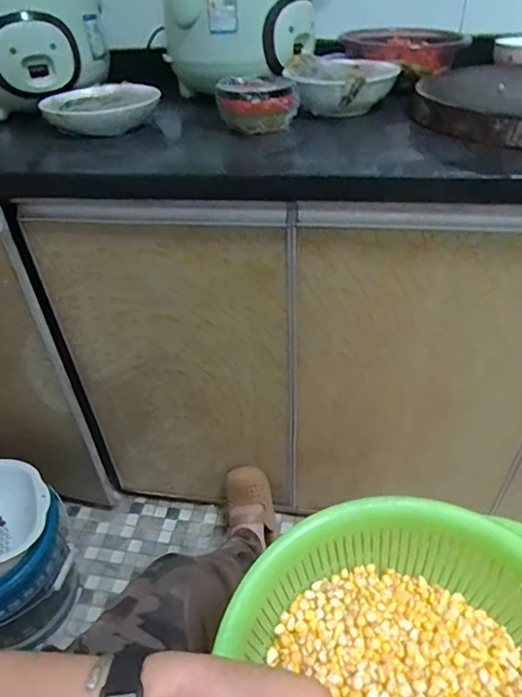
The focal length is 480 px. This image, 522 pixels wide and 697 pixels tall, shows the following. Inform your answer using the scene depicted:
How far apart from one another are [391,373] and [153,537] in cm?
67.5

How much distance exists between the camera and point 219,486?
41.94 inches

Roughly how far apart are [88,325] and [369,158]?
0.548 metres

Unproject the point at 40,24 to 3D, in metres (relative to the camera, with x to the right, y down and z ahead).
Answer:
(-0.354, -0.518, 0.767)

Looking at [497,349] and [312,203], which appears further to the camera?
[497,349]

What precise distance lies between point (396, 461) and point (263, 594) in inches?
21.52

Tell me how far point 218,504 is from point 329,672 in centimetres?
75.4

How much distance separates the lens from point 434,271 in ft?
2.159

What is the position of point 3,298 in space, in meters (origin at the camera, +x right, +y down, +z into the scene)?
(-0.453, -0.088, 0.843)

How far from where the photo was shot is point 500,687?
405 millimetres

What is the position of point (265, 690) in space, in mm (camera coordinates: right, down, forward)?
(3, 218, 310)

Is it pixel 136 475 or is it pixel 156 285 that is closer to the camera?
pixel 156 285

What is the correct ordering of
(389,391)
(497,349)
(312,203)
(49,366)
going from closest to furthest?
(312,203) → (497,349) → (389,391) → (49,366)

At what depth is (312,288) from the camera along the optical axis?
0.715m

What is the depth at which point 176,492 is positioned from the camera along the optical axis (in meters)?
1.185

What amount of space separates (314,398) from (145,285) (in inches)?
13.55

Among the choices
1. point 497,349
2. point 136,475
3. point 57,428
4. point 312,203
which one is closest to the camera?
point 312,203

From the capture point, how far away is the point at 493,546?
43.1 cm

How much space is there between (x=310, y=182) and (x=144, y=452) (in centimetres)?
77.8

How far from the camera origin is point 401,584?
468mm

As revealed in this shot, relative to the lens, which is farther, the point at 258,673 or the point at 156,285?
the point at 156,285

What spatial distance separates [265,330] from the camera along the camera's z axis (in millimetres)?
790

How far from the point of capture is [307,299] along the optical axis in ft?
2.393
